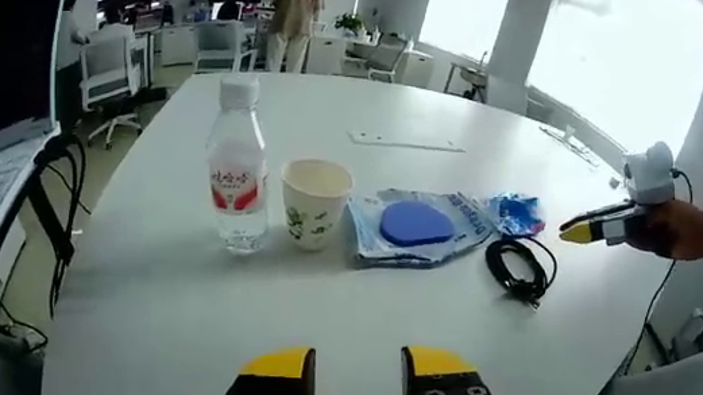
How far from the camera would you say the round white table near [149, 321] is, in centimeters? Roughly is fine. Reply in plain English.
The round white table near [149, 321] appears at a camera distance of 20 cm.
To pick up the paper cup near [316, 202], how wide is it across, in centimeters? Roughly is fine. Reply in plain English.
The paper cup near [316, 202] is approximately 6 cm in width.
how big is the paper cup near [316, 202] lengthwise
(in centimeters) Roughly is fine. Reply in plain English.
The longest visible dimension of the paper cup near [316, 202] is 10 cm.
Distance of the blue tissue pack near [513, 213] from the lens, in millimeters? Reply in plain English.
Measured from the camera, the blue tissue pack near [513, 213] is 441 mm away.
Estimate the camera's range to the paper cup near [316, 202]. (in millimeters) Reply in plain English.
The distance from the camera to the paper cup near [316, 202] is 261 mm.
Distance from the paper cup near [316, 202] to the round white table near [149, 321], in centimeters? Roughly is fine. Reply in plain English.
The estimated distance from the paper cup near [316, 202] to the round white table near [149, 321] is 20 cm.
